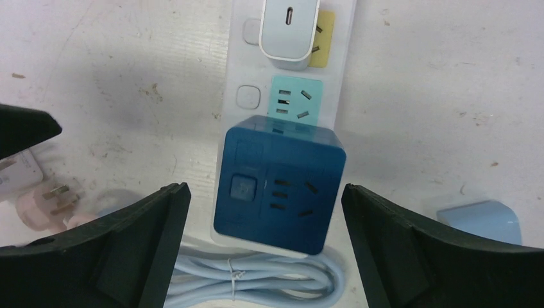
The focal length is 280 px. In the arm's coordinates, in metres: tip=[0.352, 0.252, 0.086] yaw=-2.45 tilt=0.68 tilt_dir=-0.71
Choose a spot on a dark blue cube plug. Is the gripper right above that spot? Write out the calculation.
Dark blue cube plug: at (279, 192)
Where the gripper would land: (264, 187)
Error right in the picture ≈ 0.009 m
Error up in the picture ≈ 0.002 m
Picture right, in the arm's axes = (cos(yaw), sin(yaw)) = (cos(-2.45), sin(-2.45)) = (-0.770, -0.638)
Picture up, in the arm's axes = (-sin(yaw), cos(yaw)) = (0.638, -0.770)
Move = error right × picture right + error up × picture up = 0.009 × (-0.770, -0.638) + 0.002 × (0.638, -0.770) = (-0.006, -0.007) m
Goal = tip + move = (0.352, 0.252) + (-0.006, -0.007) = (0.346, 0.245) m
Length of the move = √((-0.006)² + (-0.007)²) = 0.009 m
Lined up (within 0.02 m)? 0.009 < 0.02, so yes
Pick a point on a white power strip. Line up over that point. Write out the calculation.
White power strip: at (247, 64)
Where the gripper would land: (264, 187)
Error right in the picture ≈ -0.020 m
Error up in the picture ≈ 0.068 m
Picture right, in the arm's axes = (cos(yaw), sin(yaw)) = (cos(-2.45), sin(-2.45)) = (-0.770, -0.638)
Picture up, in the arm's axes = (-sin(yaw), cos(yaw)) = (0.638, -0.770)
Move = error right × picture right + error up × picture up = -0.020 × (-0.770, -0.638) + 0.068 × (0.638, -0.770) = (0.059, -0.040) m
Goal = tip + move = (0.352, 0.252) + (0.059, -0.040) = (0.411, 0.212) m
Length of the move = √(0.059² + (-0.040)²) = 0.071 m
Lined up before moving (within 0.02 m)? 0.071 ≥ 0.02, so no
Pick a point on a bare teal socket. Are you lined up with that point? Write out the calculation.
Bare teal socket: at (295, 102)
Where the gripper would land: (264, 187)
Error right in the picture ≈ 0.014 m
Error up in the picture ≈ 0.043 m
Picture right, in the arm's axes = (cos(yaw), sin(yaw)) = (cos(-2.45), sin(-2.45)) = (-0.770, -0.638)
Picture up, in the arm's axes = (-sin(yaw), cos(yaw)) = (0.638, -0.770)
Move = error right × picture right + error up × picture up = 0.014 × (-0.770, -0.638) + 0.043 × (0.638, -0.770) = (0.017, -0.042) m
Goal = tip + move = (0.352, 0.252) + (0.017, -0.042) = (0.369, 0.210) m
Length of the move = √(0.017² + (-0.042)²) = 0.045 m
Lined up (within 0.02 m)? 0.045 ≥ 0.02, so no
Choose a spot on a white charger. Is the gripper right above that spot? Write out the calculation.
White charger: at (289, 29)
Where the gripper would land: (264, 187)
Error right in the picture ≈ 0.012 m
Error up in the picture ≈ 0.080 m
Picture right, in the arm's axes = (cos(yaw), sin(yaw)) = (cos(-2.45), sin(-2.45)) = (-0.770, -0.638)
Picture up, in the arm's axes = (-sin(yaw), cos(yaw)) = (0.638, -0.770)
Move = error right × picture right + error up × picture up = 0.012 × (-0.770, -0.638) + 0.080 × (0.638, -0.770) = (0.042, -0.069) m
Goal = tip + move = (0.352, 0.252) + (0.042, -0.069) = (0.394, 0.183) m
Length of the move = √(0.042² + (-0.069)²) = 0.081 m
Lined up (within 0.02 m)? 0.081 ≥ 0.02, so no
